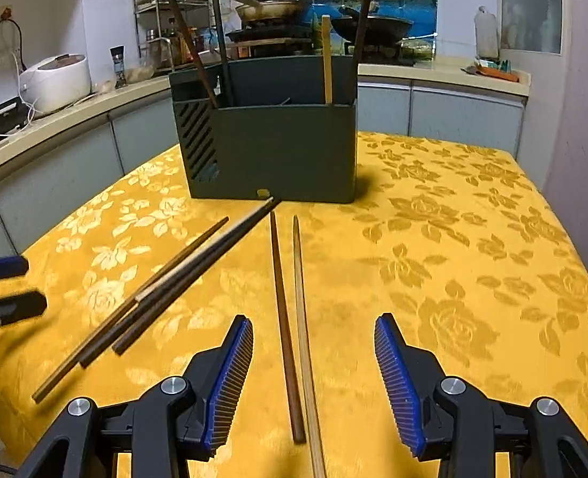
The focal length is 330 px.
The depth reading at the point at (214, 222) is 36 cm.
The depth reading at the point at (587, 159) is 58 cm.
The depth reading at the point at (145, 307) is 25 cm.
